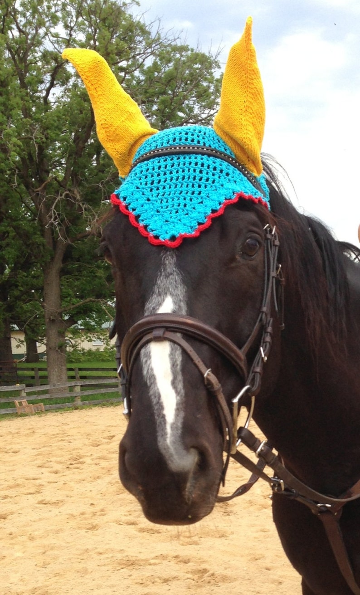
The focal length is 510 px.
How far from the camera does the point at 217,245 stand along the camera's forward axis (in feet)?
5.68

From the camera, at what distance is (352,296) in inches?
95.7

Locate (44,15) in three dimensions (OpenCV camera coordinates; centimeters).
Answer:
(-441, -917, 1659)

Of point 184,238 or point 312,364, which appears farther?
point 312,364

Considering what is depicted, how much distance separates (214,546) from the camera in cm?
495

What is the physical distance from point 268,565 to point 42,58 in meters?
16.9

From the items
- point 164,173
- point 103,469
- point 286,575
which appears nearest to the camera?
point 164,173

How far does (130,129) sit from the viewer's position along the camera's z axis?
7.16 ft

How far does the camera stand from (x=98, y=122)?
226 centimetres

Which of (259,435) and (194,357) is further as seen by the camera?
(259,435)

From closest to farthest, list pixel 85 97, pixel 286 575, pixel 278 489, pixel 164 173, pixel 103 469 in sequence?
pixel 164 173, pixel 278 489, pixel 286 575, pixel 103 469, pixel 85 97

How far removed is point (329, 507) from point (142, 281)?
1304mm

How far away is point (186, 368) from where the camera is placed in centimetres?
151

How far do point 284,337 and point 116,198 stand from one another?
893mm

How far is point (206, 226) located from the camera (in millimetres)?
1712

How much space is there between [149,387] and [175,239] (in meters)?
0.50

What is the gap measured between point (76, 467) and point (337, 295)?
6519 mm

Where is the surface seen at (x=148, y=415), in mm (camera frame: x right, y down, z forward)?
(-90, 334, 1451)

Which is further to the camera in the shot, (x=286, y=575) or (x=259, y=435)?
(x=259, y=435)

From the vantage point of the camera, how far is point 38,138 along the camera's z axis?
1527 cm

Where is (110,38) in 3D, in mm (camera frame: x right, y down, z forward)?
(-2200, -8229, 16250)

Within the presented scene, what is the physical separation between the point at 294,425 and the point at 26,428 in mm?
10477

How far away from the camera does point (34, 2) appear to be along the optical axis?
1623cm
